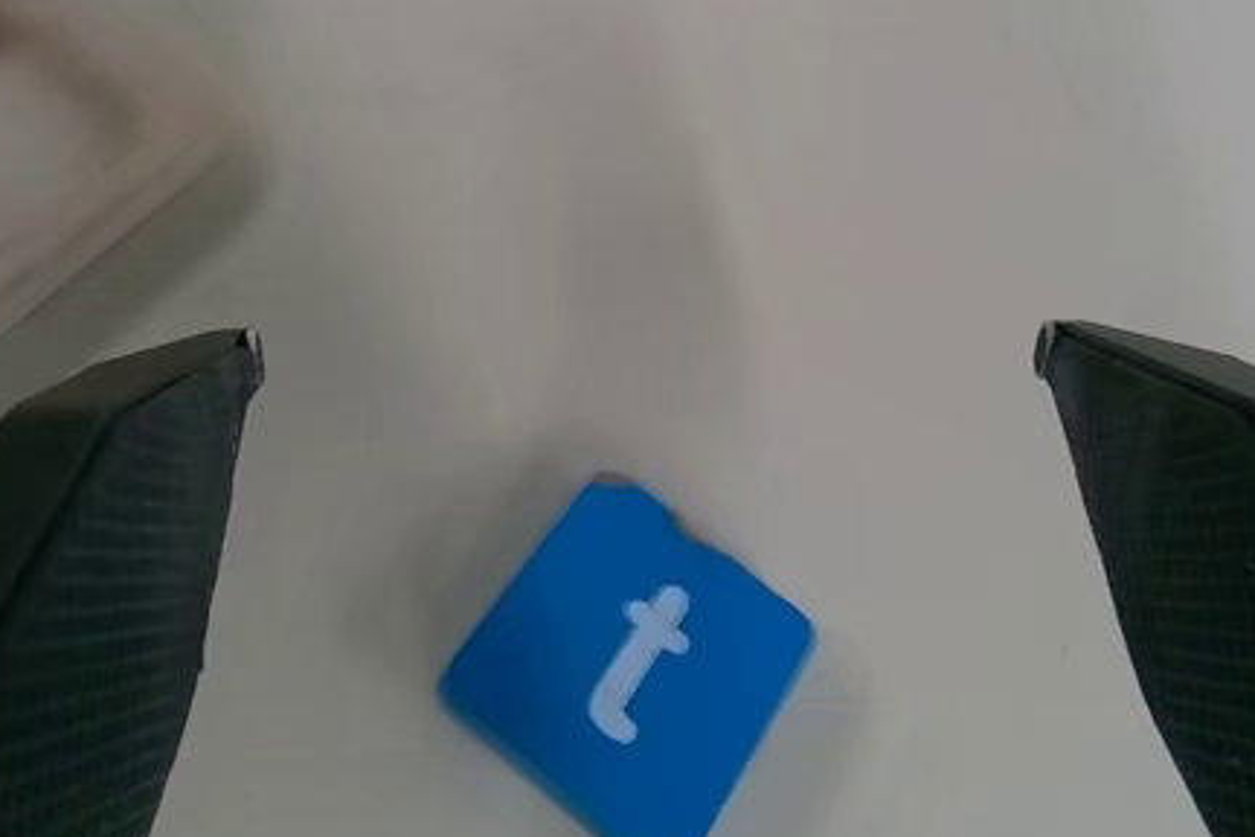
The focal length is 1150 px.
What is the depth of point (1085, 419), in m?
0.096
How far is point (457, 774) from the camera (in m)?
0.124
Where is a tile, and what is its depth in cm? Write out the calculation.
Pixel: (631, 669)
Edge pixels: (546, 793), (728, 555)
Apparent span = √((728 - 546)² + (793 - 555)²) = 300 px
Physical span ≈ 3.4 cm
Depth = focal length × physical span / apparent span = 1150 × 3.4 / 300 = 13.0 cm
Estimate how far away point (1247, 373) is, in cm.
8.1
